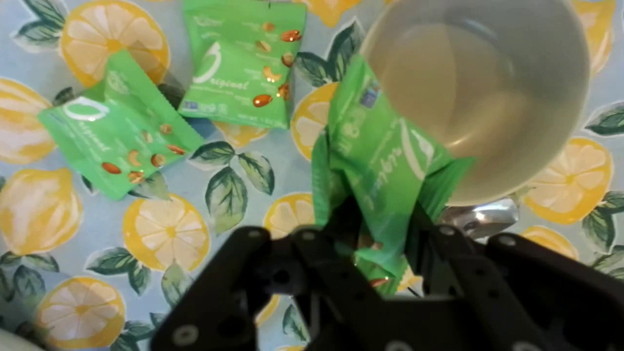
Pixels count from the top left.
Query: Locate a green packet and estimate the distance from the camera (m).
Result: (x=378, y=151), 0.145 m
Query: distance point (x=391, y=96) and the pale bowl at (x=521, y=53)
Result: About 0.093 m
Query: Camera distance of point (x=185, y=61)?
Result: About 0.272 m
